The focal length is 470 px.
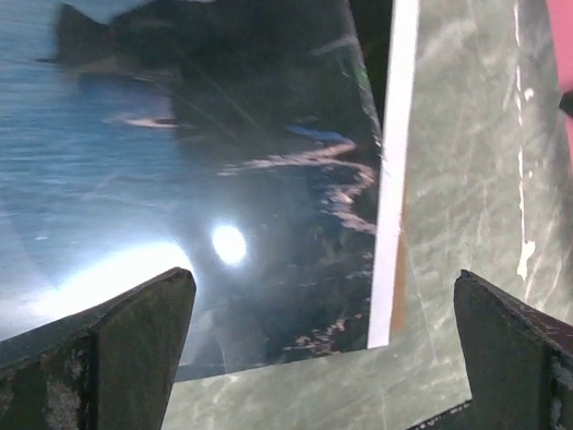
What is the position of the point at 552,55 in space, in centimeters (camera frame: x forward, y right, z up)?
(31.1, 18.7, 11.2)

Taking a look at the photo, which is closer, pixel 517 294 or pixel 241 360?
pixel 241 360

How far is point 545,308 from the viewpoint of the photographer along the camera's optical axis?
38.8 centimetres

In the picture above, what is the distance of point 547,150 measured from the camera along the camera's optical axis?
33.6 centimetres

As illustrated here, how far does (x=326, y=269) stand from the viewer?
1.028 ft

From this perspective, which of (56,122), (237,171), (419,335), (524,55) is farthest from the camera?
(419,335)

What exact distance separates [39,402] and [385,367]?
1.046ft

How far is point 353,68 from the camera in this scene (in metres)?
0.276

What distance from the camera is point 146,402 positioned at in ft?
0.387

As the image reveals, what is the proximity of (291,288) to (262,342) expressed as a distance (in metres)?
0.042

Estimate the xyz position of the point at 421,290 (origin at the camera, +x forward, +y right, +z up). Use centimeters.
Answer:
(34.5, 10.3, -5.7)

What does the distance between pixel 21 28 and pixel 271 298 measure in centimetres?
19.6

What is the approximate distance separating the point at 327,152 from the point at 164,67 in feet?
0.337

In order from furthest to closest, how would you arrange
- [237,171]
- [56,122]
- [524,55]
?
[524,55], [237,171], [56,122]

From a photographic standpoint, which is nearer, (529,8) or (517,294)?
(529,8)

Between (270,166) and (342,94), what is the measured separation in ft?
0.199

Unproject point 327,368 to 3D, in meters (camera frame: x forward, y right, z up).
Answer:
(0.346, 0.032, -0.114)

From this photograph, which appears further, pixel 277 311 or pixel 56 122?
pixel 277 311

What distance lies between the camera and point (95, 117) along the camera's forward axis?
25.2 cm

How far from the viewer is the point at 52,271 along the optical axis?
0.272 m

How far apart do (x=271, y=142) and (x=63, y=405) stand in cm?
20.9

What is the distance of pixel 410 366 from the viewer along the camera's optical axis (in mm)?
367

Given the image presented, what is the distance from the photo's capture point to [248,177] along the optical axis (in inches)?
11.09
